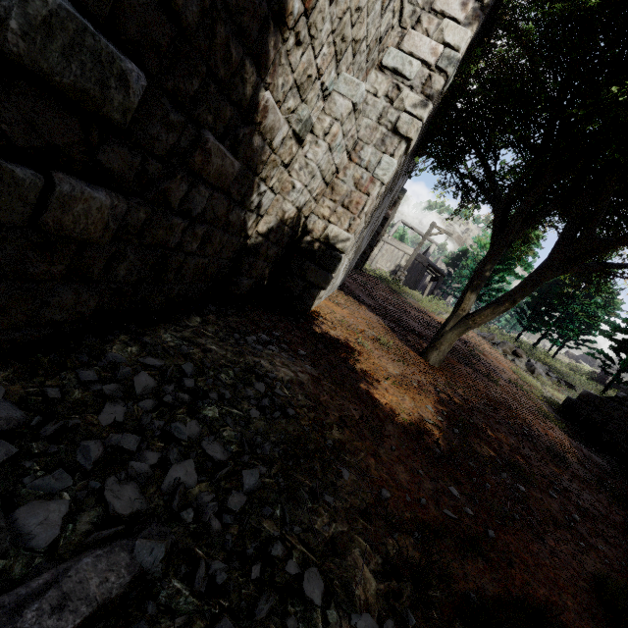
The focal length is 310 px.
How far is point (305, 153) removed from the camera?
16.5ft

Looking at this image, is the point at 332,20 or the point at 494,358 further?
the point at 494,358

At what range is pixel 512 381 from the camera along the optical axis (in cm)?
1063

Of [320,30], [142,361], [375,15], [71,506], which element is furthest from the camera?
[375,15]

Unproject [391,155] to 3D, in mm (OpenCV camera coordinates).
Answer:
(1493, -3071, 6086)

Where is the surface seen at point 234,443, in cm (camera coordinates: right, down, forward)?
(-69, 112, 272)

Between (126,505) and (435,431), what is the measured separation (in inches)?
165

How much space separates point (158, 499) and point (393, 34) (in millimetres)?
7931

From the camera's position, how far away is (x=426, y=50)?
5.79 meters

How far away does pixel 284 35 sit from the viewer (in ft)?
10.5

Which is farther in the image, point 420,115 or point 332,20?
point 420,115

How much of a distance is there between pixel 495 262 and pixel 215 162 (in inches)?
277

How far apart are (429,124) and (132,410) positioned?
8566 mm

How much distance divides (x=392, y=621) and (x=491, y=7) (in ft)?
29.8

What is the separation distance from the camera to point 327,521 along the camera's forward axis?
2475mm

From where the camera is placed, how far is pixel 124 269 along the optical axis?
2.94 meters

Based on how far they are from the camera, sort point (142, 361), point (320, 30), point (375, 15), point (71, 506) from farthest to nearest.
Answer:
point (375, 15)
point (320, 30)
point (142, 361)
point (71, 506)

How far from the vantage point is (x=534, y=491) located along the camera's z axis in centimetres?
473

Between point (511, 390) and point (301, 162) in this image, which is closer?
point (301, 162)

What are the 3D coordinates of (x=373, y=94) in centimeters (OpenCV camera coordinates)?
(114, -422, 605)

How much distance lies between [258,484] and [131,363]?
161 centimetres

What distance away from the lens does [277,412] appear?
327 cm

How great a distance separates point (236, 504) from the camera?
219 cm
